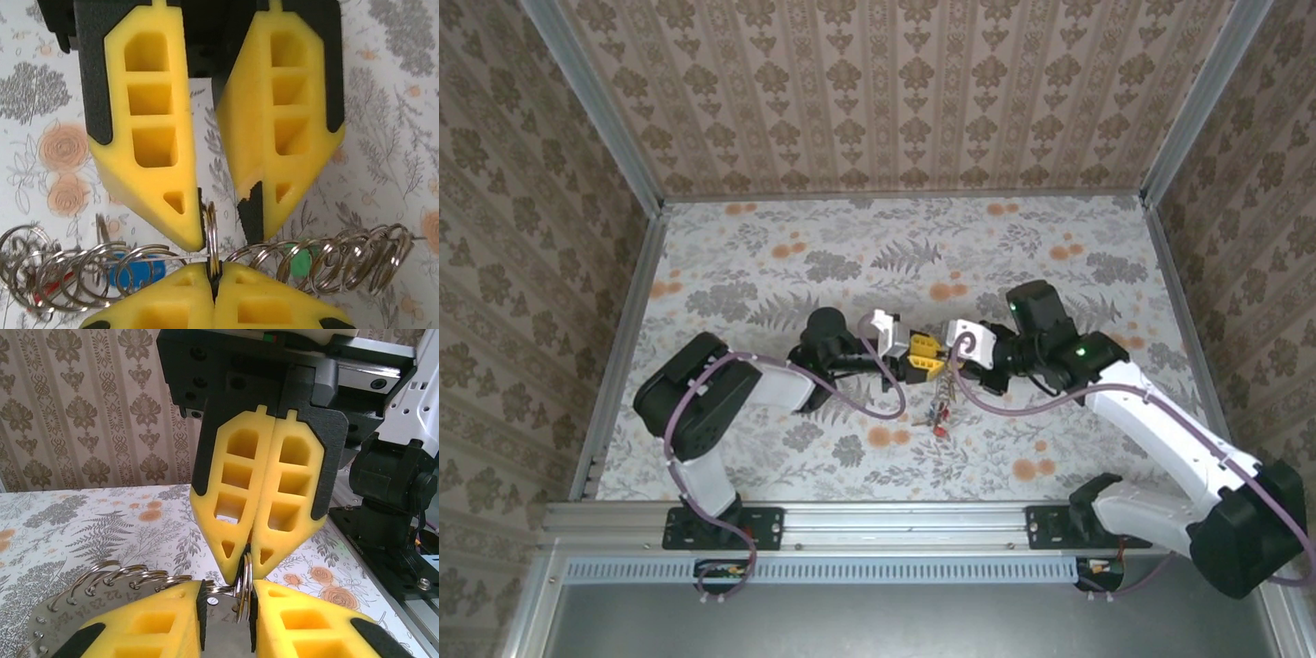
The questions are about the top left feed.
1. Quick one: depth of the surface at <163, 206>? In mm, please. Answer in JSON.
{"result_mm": 83}
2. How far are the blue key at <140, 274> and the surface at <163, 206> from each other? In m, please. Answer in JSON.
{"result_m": 0.16}
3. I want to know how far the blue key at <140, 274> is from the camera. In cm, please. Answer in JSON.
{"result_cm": 23}
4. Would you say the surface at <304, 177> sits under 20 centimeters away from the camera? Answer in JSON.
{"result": true}
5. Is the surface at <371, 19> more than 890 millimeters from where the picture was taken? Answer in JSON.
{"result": false}
